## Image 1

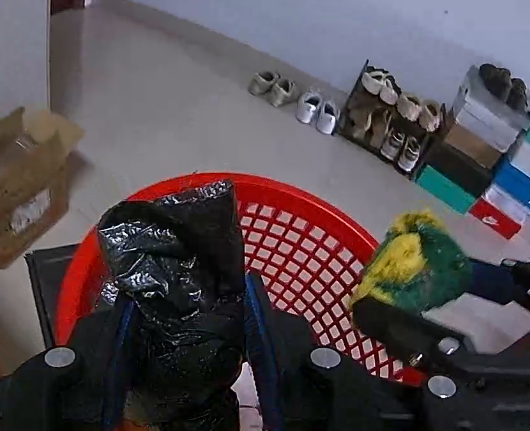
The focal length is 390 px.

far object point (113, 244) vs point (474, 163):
point (474, 163)
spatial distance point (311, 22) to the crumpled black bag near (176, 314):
1.71 m
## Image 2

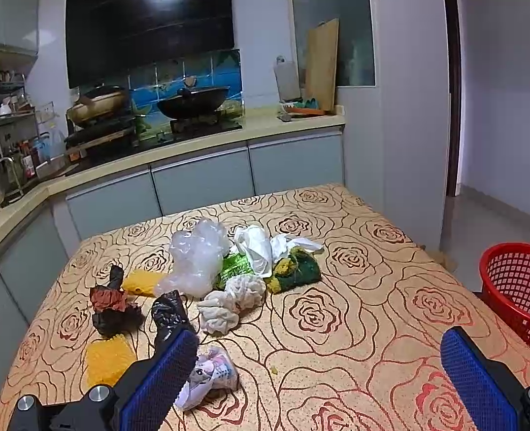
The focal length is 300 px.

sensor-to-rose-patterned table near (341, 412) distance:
0.21 m
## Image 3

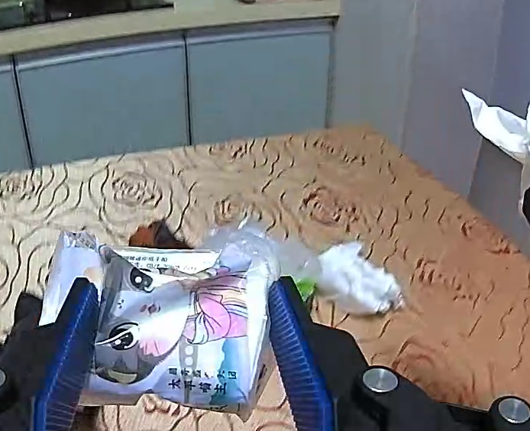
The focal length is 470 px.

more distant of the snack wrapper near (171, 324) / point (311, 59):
point (311, 59)
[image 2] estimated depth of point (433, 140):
0.94 m
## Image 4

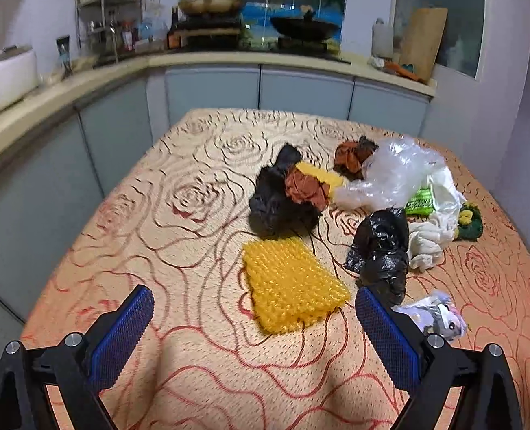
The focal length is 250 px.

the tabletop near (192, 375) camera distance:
0.13 m
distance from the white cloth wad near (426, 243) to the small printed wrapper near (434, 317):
0.08 m
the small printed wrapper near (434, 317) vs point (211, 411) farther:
the small printed wrapper near (434, 317)
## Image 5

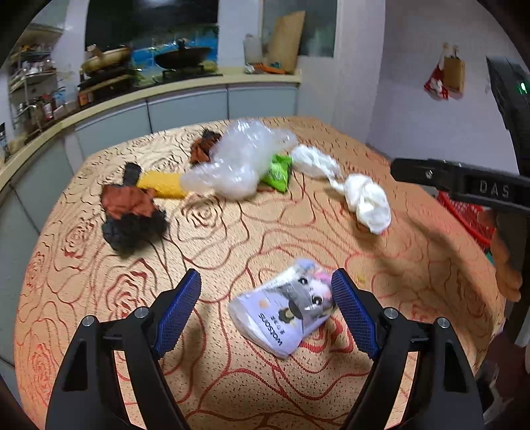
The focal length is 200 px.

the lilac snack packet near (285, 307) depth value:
0.11 m
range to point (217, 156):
0.20 m
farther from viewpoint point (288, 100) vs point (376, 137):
point (376, 137)
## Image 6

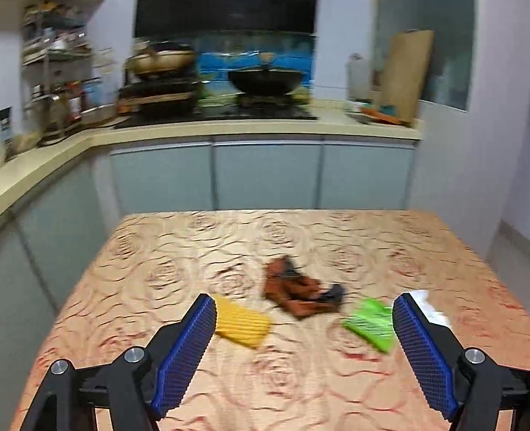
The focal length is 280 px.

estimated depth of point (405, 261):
0.39 m
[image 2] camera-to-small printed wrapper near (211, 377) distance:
0.23 m
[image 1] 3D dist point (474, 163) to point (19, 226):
1.60 m
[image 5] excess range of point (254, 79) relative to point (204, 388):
0.69 m
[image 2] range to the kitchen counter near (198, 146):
1.04 m
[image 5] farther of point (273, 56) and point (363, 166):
point (273, 56)
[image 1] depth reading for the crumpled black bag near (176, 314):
0.10 m
